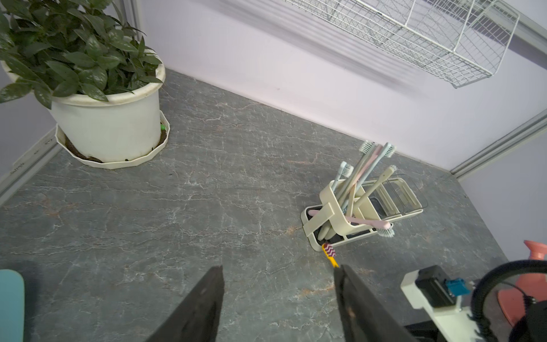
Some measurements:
The axial distance from the jaws to the toothbrush @ (327, 247) is twenty centimetres.
With respect to the gripper tips, the lateral displacement of the toothbrush @ (327, 247) is ten centimetres right.
